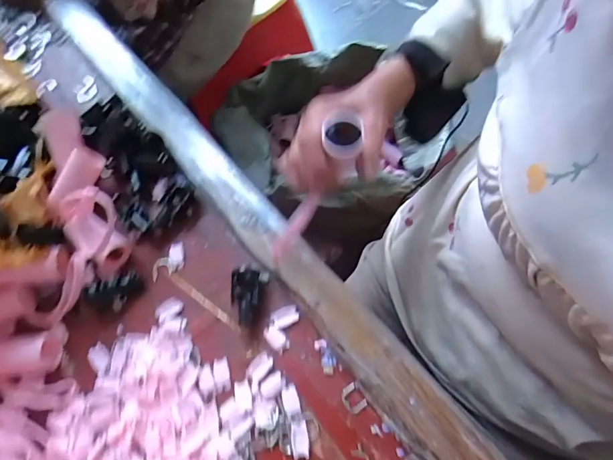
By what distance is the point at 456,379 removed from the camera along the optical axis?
37.1cm

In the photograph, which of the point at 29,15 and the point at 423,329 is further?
the point at 29,15

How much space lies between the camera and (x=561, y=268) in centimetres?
22.6

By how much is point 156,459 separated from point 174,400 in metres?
0.045

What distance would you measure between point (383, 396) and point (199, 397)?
0.158m

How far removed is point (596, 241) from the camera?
209mm

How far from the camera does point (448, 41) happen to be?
35.1cm

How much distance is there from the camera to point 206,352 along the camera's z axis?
0.367 m

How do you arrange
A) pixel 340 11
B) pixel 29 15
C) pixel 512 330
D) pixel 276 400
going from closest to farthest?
pixel 512 330
pixel 276 400
pixel 29 15
pixel 340 11

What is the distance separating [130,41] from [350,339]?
22.78 inches

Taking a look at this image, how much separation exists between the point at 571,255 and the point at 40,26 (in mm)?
662

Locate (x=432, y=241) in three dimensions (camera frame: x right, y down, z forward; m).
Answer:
(0.122, 0.011, 0.379)

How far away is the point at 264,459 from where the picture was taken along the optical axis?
0.325m

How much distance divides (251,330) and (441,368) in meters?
0.188

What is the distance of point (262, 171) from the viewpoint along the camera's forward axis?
0.671m

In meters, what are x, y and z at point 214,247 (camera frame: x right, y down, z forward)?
(-0.094, 0.017, 0.401)

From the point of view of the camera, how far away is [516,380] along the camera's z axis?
0.325m

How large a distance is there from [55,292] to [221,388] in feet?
0.664

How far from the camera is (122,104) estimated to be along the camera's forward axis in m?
0.458

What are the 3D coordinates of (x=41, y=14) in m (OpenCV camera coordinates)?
(-0.361, -0.295, 0.536)

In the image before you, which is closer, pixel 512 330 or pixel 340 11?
pixel 512 330

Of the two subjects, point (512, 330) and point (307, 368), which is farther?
point (307, 368)

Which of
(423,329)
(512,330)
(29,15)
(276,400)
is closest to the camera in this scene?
(512,330)
